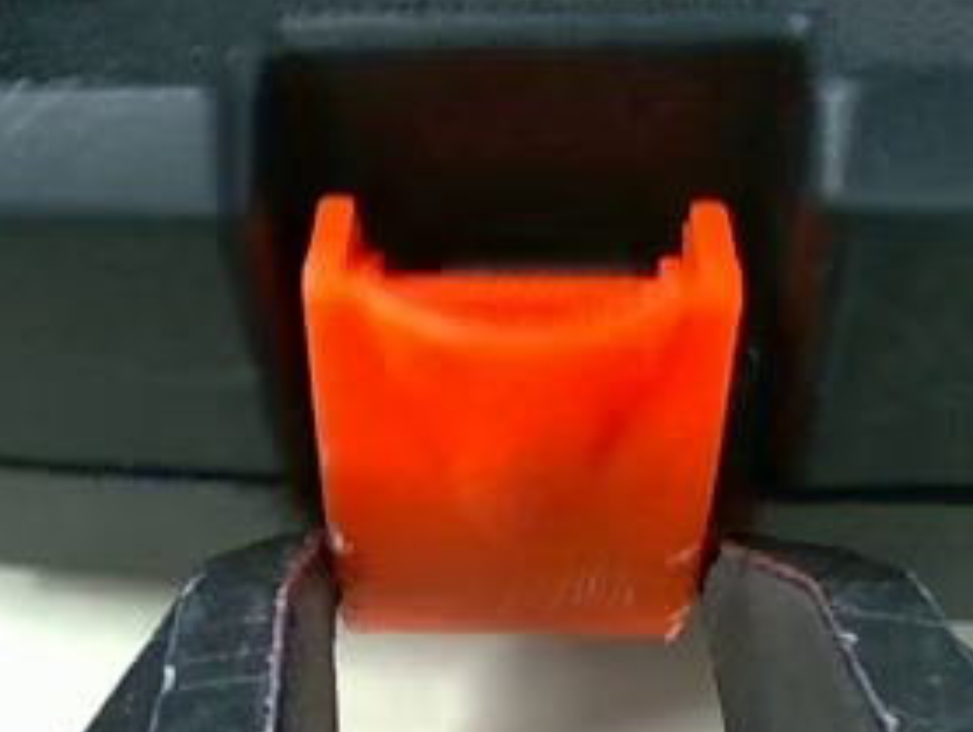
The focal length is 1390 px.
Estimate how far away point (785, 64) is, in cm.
7.9
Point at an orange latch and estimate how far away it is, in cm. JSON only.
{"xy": [523, 425], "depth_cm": 8.8}
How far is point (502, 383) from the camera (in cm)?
8.6
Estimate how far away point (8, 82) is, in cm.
8.2
